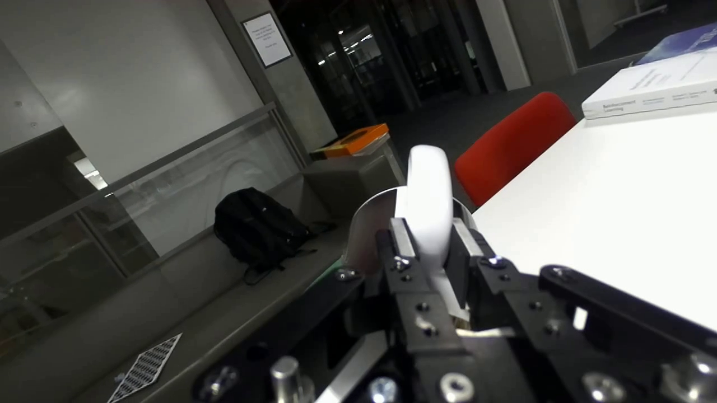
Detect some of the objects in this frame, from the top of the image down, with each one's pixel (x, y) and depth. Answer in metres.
1. blue book: [703, 37]; 0.829 m
2. framed paper sign: [267, 40]; 2.475 m
3. white book: [689, 79]; 0.685 m
4. orange book: [355, 141]; 2.268 m
5. red chair: [510, 146]; 0.950 m
6. black backpack: [259, 232]; 1.840 m
7. grey sofa: [196, 291]; 1.840 m
8. checkered calibration board: [148, 365]; 1.482 m

